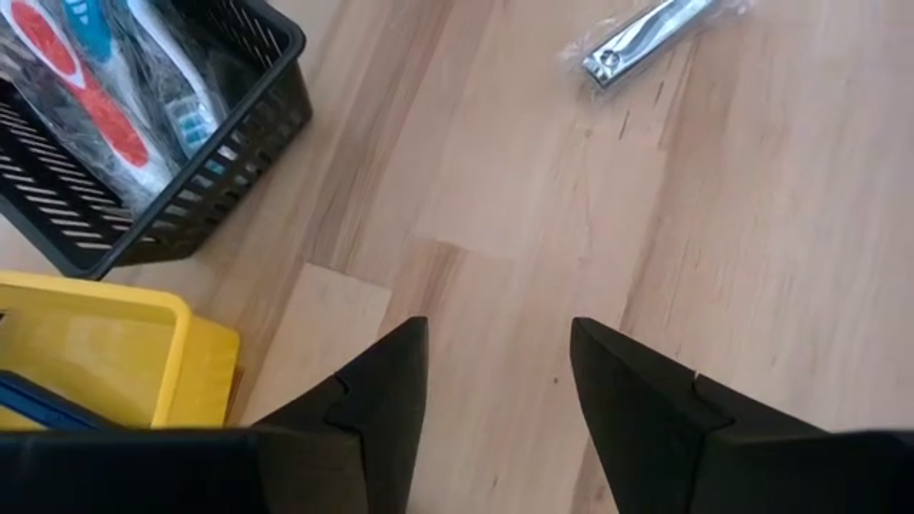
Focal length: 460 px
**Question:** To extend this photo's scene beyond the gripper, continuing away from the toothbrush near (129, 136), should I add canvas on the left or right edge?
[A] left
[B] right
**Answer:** B

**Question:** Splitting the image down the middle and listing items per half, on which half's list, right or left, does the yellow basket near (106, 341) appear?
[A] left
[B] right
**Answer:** A

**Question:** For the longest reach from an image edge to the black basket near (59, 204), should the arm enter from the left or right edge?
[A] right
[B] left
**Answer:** A

